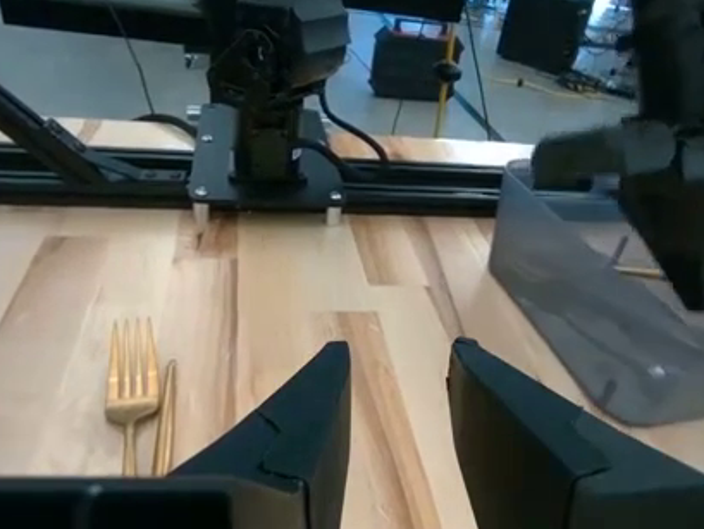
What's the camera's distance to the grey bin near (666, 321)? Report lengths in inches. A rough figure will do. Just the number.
11
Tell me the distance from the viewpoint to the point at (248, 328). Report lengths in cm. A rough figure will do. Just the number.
35
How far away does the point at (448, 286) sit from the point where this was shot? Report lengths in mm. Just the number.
412
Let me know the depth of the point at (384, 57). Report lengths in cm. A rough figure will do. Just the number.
304
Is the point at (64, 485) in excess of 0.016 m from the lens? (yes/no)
Yes
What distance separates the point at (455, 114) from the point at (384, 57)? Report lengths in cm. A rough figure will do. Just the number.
50
